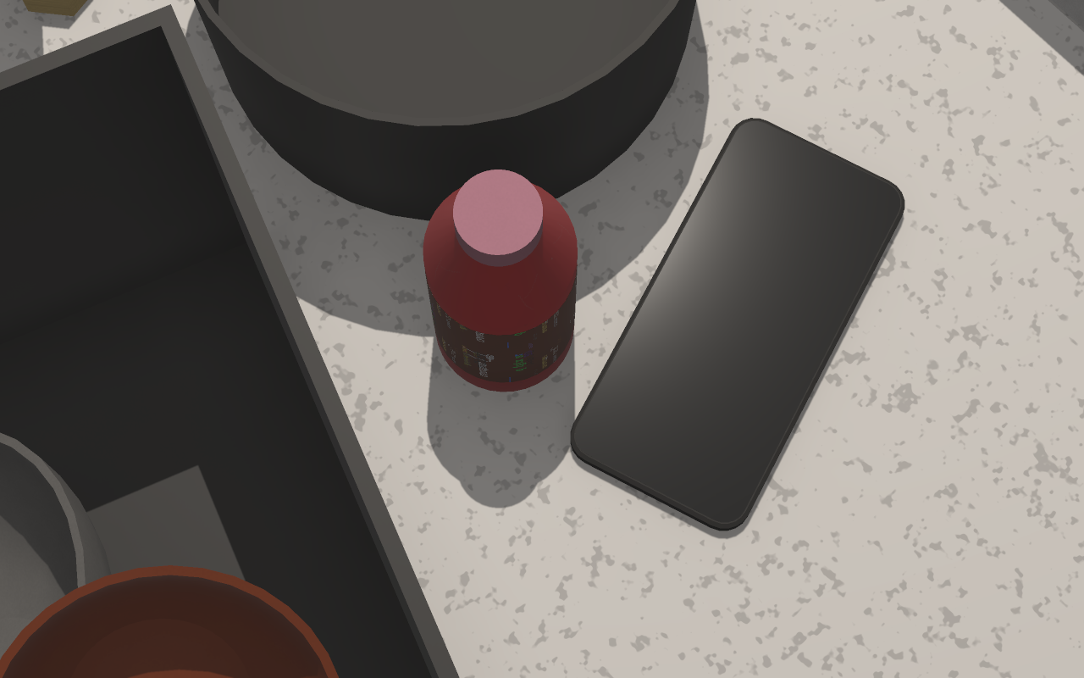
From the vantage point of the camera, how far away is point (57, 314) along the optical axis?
3.019 ft

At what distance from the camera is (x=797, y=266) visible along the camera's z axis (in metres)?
0.927

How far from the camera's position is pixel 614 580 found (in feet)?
2.961

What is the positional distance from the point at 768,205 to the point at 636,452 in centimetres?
11.2

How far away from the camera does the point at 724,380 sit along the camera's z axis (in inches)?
36.01

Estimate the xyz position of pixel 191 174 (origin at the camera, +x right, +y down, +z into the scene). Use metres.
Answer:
(-0.124, -0.058, 0.846)

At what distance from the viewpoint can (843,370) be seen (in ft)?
3.032

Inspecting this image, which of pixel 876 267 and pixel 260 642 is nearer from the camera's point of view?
pixel 260 642

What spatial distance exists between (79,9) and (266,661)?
33.2 cm

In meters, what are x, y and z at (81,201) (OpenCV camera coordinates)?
(-0.159, -0.048, 0.826)

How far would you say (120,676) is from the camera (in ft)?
2.450

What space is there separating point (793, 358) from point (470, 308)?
15.3 cm

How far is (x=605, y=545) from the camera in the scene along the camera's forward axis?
0.906 metres

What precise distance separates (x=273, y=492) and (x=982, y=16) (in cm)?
34.1

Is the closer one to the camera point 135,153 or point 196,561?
point 135,153

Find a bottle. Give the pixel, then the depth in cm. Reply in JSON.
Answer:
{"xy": [501, 280], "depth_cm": 81.4}

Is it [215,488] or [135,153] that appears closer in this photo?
[135,153]

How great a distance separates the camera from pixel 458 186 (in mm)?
897
